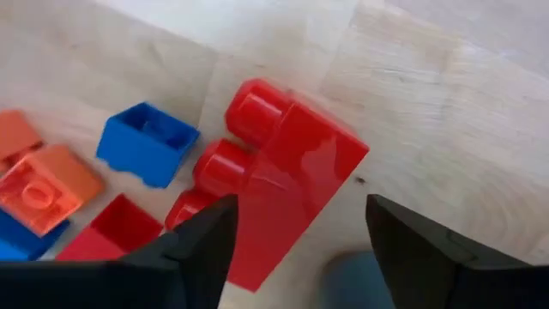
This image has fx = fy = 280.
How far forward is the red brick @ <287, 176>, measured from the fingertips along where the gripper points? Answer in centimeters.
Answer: Roughly 1 cm
